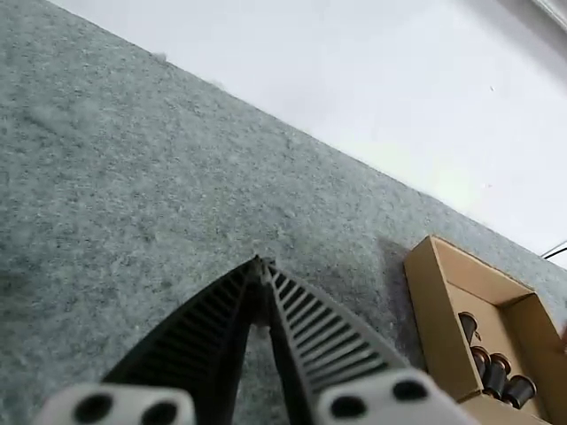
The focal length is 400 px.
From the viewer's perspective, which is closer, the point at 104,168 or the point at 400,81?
the point at 104,168

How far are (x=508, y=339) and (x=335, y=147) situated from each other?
281mm

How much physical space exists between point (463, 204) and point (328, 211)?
28.6 cm

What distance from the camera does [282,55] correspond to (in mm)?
419

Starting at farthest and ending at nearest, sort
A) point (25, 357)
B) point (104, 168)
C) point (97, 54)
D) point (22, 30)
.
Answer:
point (97, 54) > point (22, 30) > point (104, 168) > point (25, 357)

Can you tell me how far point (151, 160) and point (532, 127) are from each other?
45.7 cm

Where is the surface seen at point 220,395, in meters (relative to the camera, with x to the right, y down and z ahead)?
(-0.013, 0.039, 0.085)

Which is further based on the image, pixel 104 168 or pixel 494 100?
pixel 494 100

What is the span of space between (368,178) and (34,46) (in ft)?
1.176

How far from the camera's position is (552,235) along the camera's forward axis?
24.86 inches

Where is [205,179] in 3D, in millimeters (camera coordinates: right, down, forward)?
(-62, -27, 322)

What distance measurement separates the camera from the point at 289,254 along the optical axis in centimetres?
31.5

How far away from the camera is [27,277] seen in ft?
0.646

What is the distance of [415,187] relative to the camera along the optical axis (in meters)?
0.549

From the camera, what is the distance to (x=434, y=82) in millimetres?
449

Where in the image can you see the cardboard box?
(434,310)

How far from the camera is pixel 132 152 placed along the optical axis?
11.67 inches

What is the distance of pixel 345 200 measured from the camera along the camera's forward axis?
0.423 metres
